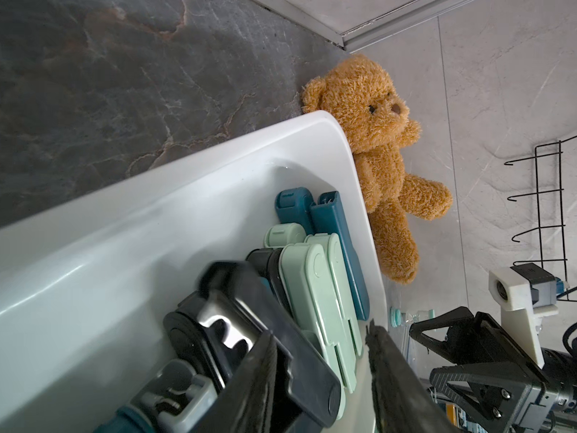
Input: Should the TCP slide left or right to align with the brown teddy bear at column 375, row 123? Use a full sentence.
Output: To center on the brown teddy bear at column 375, row 123, the arm must translate right.
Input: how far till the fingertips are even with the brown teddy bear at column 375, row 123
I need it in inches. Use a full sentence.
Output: In the pointing direction, the distance still to close between the jaws and the brown teddy bear at column 375, row 123 is 9.9 in.
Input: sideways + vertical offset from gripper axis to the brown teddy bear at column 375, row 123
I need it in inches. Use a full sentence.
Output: In the end effector's frame, pointing the fingers straight at the brown teddy bear at column 375, row 123 calls for a shift of 2.6 in right and 1.5 in up.
